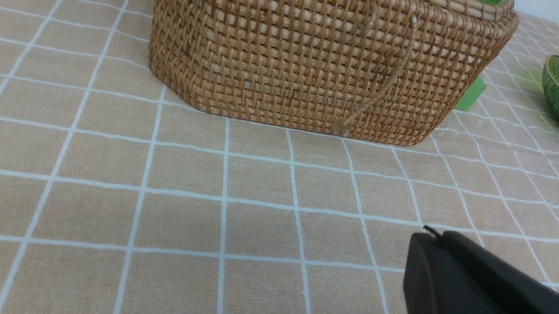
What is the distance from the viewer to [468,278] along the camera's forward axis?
9.2 centimetres

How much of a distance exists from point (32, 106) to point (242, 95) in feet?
0.443

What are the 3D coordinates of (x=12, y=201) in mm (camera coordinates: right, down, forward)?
(-141, 21, 206)

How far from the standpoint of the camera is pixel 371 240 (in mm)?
265

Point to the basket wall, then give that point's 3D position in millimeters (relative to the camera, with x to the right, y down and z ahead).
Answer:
(306, 65), at (16, -65, 264)

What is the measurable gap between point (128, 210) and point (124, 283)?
4.4cm

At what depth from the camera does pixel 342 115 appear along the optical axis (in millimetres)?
298

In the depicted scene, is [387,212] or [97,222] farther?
[387,212]

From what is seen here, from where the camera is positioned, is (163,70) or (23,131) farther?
(163,70)

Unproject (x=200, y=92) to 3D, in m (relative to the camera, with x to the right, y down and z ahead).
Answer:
(-0.059, -0.050, 0.284)

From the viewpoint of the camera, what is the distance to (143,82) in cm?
30.3

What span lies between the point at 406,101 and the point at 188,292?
200 millimetres

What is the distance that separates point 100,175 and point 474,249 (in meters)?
0.205

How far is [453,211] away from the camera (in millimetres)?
315

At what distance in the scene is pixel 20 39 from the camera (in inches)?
11.58

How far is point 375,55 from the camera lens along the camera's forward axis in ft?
0.854

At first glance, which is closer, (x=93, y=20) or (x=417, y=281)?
(x=417, y=281)

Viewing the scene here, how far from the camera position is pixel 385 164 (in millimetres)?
329
